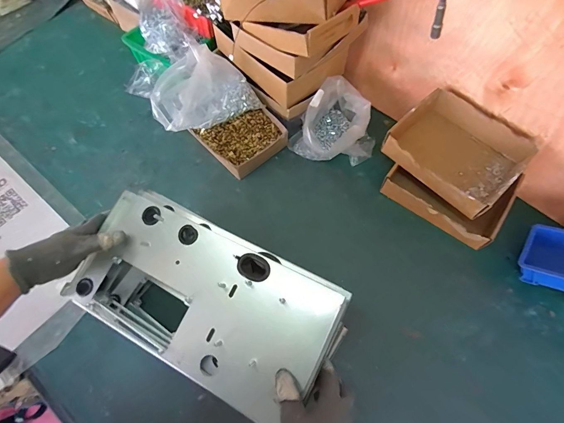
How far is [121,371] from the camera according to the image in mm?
513

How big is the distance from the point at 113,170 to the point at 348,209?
509mm

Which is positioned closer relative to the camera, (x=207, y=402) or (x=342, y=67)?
(x=207, y=402)

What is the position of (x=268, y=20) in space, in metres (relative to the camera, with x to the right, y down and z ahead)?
(-0.024, -0.336, 0.570)

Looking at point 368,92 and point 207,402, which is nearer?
point 207,402

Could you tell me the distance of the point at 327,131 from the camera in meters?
0.723

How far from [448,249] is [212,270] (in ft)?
1.411

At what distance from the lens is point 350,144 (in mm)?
673

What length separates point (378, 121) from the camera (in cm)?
77.6

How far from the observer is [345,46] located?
66.3 cm

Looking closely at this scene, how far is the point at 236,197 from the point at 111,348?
0.343 metres

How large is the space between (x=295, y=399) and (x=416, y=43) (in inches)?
27.16

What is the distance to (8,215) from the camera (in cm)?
64.8

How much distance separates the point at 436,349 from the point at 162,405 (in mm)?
445

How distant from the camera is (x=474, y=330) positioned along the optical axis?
54.0 cm

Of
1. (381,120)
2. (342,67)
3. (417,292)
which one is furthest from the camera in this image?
(381,120)

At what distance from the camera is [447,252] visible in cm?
59.6

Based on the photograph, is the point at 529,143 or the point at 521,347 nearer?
the point at 521,347

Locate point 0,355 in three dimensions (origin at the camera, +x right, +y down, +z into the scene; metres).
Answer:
(-0.304, 0.156, 0.351)

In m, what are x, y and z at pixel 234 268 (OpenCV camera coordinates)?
(-0.065, 0.077, 0.440)

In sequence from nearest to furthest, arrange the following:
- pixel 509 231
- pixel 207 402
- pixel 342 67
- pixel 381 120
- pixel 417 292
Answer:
pixel 207 402 → pixel 417 292 → pixel 509 231 → pixel 342 67 → pixel 381 120

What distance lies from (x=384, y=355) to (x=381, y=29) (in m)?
0.650

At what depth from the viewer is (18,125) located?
0.755 meters
